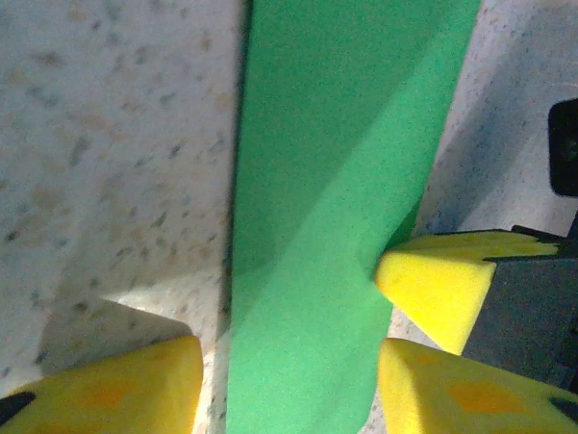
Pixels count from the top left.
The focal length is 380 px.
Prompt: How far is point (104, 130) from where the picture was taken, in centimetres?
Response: Point (104, 130) lies at roughly 6.3 cm from the camera.

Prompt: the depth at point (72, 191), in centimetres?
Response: The range from the camera to point (72, 191) is 6.2 cm.

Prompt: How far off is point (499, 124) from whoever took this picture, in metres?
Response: Relative to the camera, point (499, 124) sits at a depth of 0.196 m.

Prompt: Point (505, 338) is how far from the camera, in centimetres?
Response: The range from the camera to point (505, 338) is 12.6 cm.

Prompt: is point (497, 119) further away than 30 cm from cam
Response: No

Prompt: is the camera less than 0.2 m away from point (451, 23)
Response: Yes

